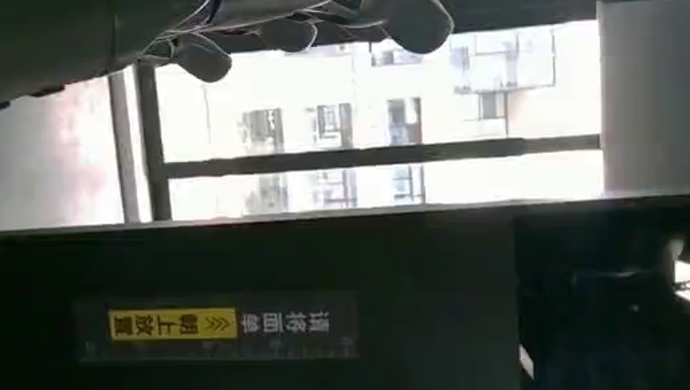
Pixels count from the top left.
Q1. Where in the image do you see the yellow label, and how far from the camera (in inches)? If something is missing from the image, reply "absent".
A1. (173, 325), 15.3 inches

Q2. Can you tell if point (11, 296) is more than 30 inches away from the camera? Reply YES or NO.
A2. NO

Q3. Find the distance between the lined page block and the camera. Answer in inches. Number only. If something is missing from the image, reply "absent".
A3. absent

